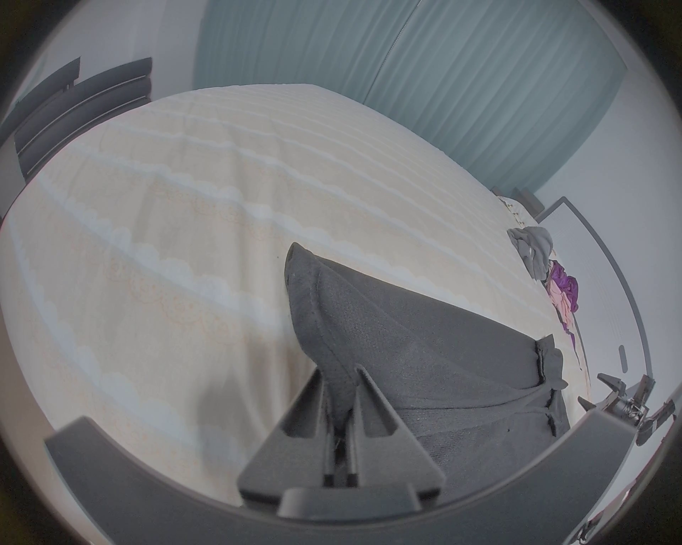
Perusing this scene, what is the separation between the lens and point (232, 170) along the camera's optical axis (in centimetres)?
15.3

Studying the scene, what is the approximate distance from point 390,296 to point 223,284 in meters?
0.121

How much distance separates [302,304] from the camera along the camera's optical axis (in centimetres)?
10.9

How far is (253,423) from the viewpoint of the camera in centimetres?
7.0

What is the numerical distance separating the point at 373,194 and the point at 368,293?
0.487 ft

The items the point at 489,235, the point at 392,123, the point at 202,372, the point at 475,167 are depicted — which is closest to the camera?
the point at 202,372

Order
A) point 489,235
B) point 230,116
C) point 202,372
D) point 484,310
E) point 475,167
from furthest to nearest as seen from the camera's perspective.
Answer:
point 475,167 > point 489,235 > point 230,116 > point 484,310 > point 202,372

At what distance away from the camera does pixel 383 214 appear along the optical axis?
0.688 feet

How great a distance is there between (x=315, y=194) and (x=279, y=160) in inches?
2.75

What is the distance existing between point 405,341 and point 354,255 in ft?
0.264

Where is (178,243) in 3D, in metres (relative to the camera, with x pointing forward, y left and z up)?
(0.100, 0.110, 0.020)

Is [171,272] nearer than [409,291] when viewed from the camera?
Yes

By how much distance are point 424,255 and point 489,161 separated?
1.705 metres

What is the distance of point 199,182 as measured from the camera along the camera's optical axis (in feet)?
0.429

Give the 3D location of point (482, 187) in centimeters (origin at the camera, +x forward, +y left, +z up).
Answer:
(87.1, -85.3, 50.9)

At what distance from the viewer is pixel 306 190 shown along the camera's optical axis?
0.179 m

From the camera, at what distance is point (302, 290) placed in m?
0.113

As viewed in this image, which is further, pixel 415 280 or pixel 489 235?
pixel 489 235

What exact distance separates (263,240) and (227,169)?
3.91 inches

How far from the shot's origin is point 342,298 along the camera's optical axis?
0.124 metres

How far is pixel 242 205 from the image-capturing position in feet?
0.448

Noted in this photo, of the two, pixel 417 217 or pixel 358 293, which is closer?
pixel 358 293

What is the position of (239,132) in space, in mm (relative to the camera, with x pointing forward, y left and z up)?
(197, 140, 195)
